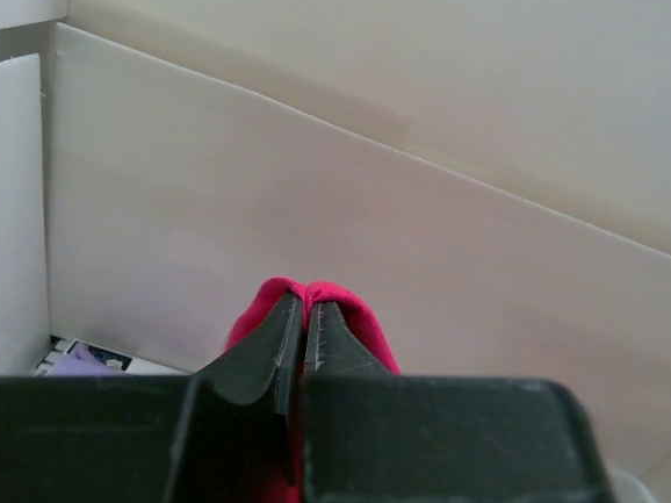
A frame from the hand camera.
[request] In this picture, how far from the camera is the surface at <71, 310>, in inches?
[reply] Somewhere near 32.3 in.
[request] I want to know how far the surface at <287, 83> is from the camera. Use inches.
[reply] I'd estimate 23.9 in.
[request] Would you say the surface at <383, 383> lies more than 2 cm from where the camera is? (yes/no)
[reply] Yes.
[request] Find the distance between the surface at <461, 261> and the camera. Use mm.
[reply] Estimated at 699 mm.
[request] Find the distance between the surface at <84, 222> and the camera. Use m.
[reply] Depth: 0.721 m.
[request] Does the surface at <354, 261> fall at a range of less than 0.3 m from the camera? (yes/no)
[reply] No.
